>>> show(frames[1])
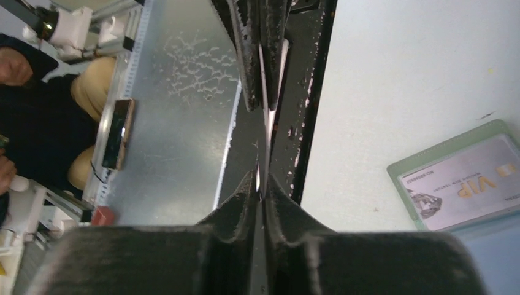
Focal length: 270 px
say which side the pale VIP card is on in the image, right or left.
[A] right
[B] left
A
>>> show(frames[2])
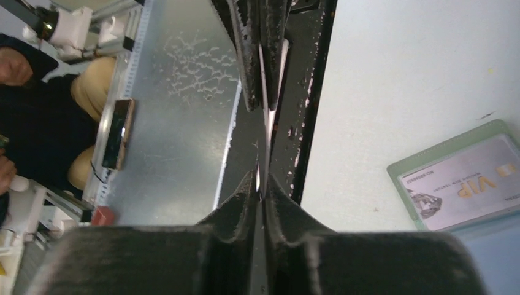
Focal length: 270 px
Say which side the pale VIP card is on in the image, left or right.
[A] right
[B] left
A
